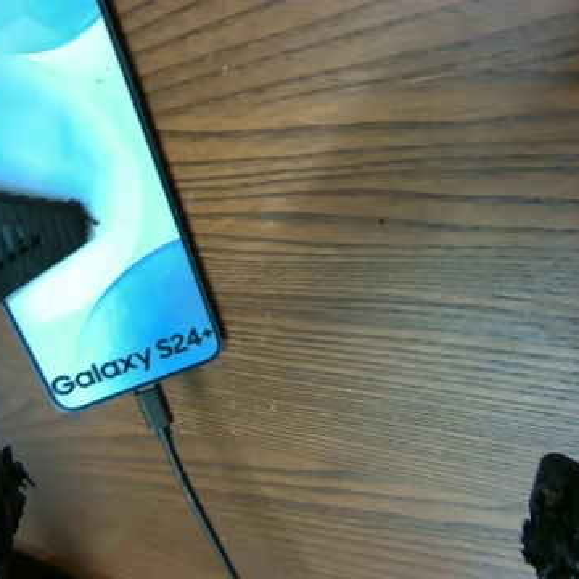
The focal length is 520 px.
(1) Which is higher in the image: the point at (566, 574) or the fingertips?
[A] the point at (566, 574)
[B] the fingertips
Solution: B
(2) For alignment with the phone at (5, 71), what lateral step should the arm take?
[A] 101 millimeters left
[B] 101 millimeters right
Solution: A
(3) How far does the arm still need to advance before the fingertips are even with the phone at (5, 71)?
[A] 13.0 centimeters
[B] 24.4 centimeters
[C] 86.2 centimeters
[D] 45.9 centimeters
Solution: A
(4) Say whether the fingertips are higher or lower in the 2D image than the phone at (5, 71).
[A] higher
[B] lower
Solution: B
